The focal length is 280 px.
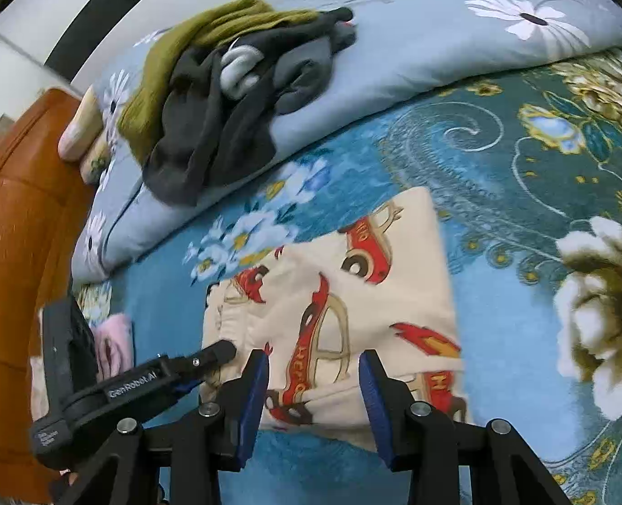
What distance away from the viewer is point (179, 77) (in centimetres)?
31.1

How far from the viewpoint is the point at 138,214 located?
0.426 meters

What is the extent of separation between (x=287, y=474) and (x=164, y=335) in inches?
10.10

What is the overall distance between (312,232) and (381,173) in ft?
0.317

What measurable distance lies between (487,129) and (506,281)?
173mm

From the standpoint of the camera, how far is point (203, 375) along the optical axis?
0.194 meters

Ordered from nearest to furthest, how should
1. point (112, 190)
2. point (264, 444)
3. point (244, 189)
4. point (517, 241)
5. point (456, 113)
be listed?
point (517, 241)
point (264, 444)
point (456, 113)
point (244, 189)
point (112, 190)

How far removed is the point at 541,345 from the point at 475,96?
0.289 m

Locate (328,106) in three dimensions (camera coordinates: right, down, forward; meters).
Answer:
(0.022, -0.186, 0.318)

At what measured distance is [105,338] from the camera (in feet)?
1.061

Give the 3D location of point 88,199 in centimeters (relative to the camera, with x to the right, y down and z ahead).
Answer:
(-94.7, -25.9, 90.3)

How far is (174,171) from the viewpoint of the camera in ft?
1.215

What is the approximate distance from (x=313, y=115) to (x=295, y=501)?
423mm

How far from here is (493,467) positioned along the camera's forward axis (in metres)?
0.045

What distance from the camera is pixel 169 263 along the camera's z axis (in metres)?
0.404

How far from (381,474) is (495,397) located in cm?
10.4

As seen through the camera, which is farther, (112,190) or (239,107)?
(112,190)

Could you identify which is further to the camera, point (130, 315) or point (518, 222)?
point (130, 315)

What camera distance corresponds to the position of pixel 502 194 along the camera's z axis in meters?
0.204

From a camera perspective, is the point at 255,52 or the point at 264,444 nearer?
the point at 264,444

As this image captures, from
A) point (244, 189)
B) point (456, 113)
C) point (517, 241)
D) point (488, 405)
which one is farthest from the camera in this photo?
point (244, 189)

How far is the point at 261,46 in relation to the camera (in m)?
0.299

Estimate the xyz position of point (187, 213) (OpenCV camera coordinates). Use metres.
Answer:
(-0.189, -0.064, 0.399)
